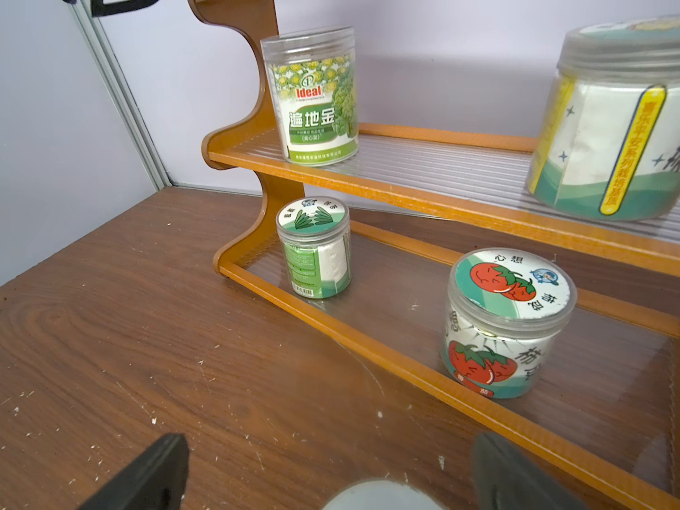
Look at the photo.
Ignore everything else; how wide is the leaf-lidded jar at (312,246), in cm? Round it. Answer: roughly 7 centimeters
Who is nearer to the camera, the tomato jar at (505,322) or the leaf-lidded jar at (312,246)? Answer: the tomato jar
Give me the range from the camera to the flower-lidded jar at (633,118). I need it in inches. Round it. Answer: roughly 6 inches
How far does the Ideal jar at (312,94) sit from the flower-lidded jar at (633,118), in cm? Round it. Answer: roughly 21 centimeters
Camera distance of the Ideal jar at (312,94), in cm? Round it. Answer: roughly 27 centimeters
